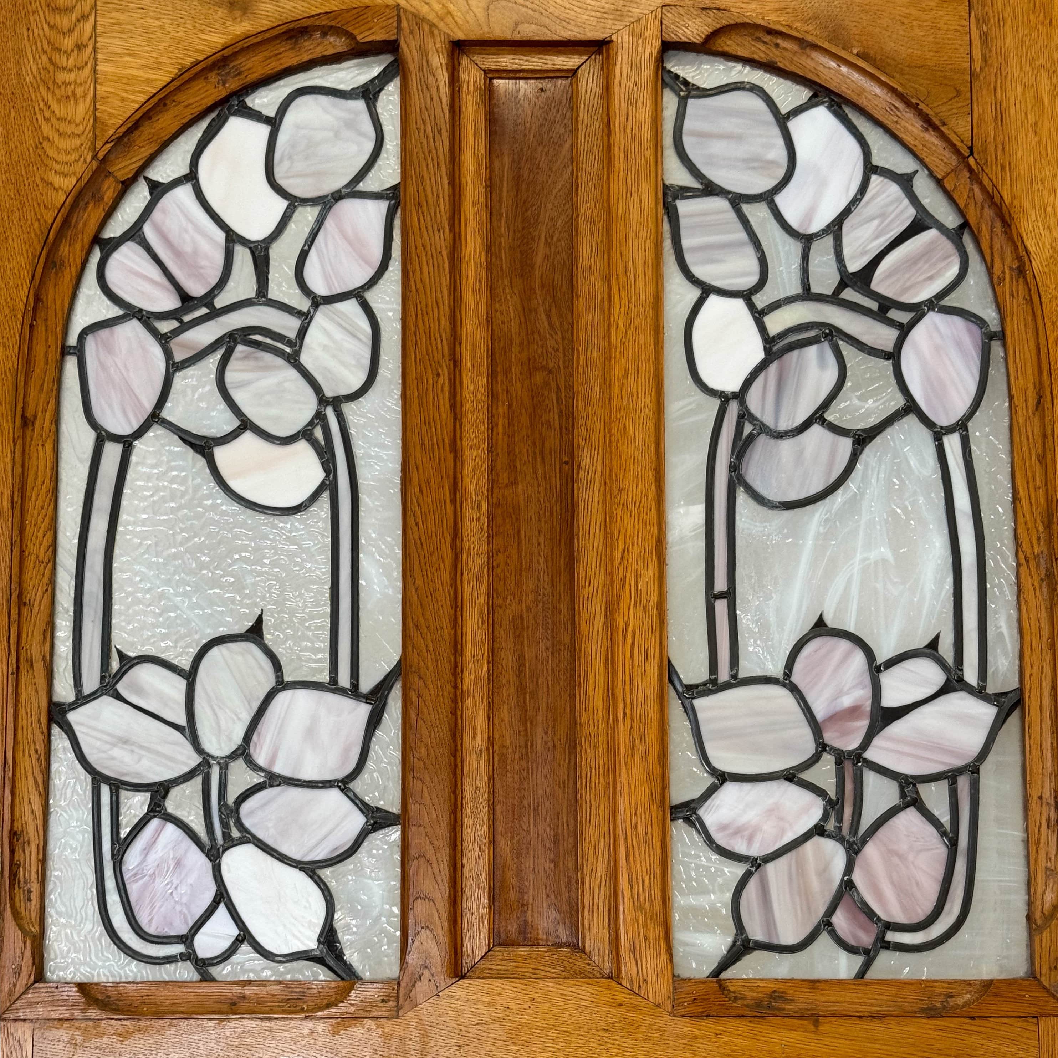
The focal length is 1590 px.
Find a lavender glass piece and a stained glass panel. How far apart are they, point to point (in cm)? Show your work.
Lavender glass piece: pixel (234, 324), depth ≈ 113.0 cm
Stained glass panel: pixel (835, 547), depth ≈ 112.1 cm
Gap in the image plane ≈ 45.3 cm
Depth gap = 113.0 - 112.1 = 0.9 cm
Total distance = √(gap in the image plane² + depth gap²) = √(45.3² + 0.9²) = 45.3 cm
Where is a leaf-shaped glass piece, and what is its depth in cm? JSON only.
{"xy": [935, 736], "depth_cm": 110.6}
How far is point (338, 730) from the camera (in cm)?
110.4
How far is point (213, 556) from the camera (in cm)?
111.9
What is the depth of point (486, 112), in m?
1.128
